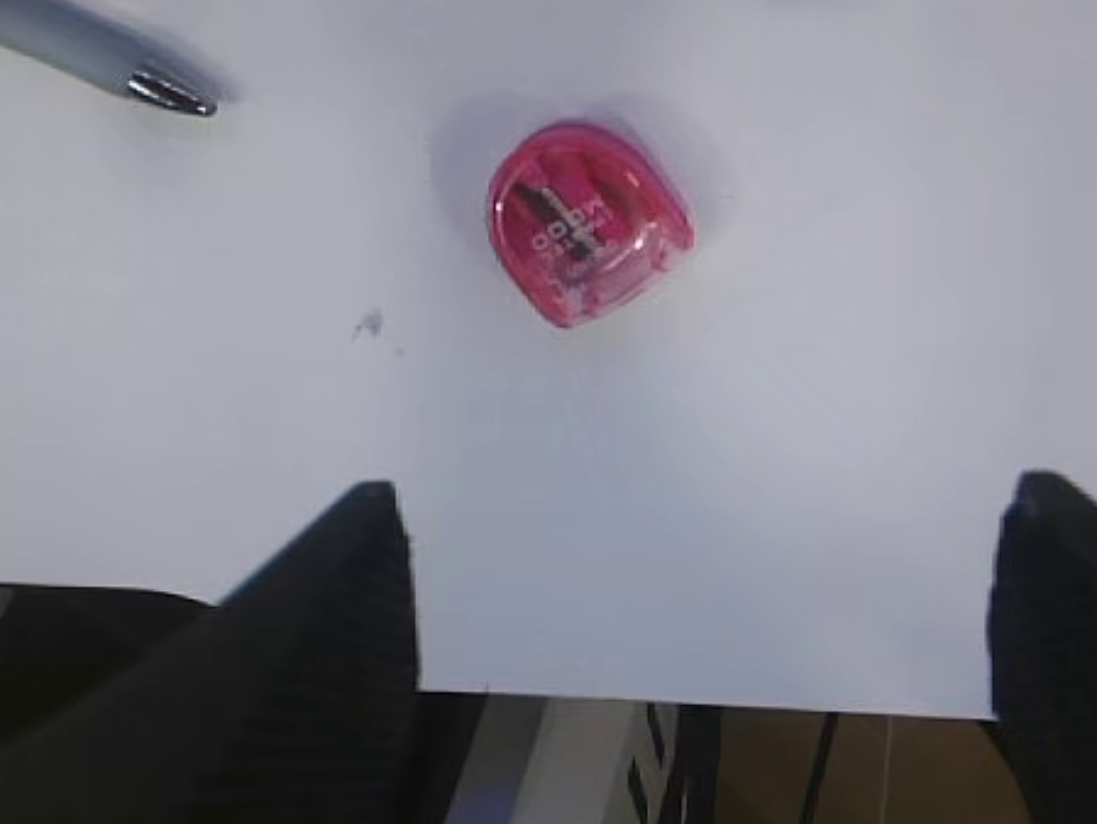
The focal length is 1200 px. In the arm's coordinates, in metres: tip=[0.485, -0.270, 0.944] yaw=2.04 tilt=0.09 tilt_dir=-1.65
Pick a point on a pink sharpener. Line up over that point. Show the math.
Pink sharpener: at (590, 226)
Going straight down, the gripper lands at: (731, 122)
Error right in the picture ≈ -0.028 m
Error up in the picture ≈ -0.018 m
Picture right, in the arm's axes = (cos(yaw), sin(yaw)) = (cos(2.04), sin(2.04)) = (-0.452, 0.892)
Picture up, in the arm's axes = (-sin(yaw), cos(yaw)) = (-0.892, -0.452)
Move = error right × picture right + error up × picture up = -0.028 × (-0.452, 0.892) + (-0.018) × (-0.892, -0.452) = (0.029, -0.017) m
New position = tip + move = (0.485, -0.270) + (0.029, -0.017) = (0.514, -0.287) m
Distance to move = √(0.029² + (-0.017)²) = 0.034 m
Already lined up (within 0.02 m)? 0.034 ≥ 0.02, so no
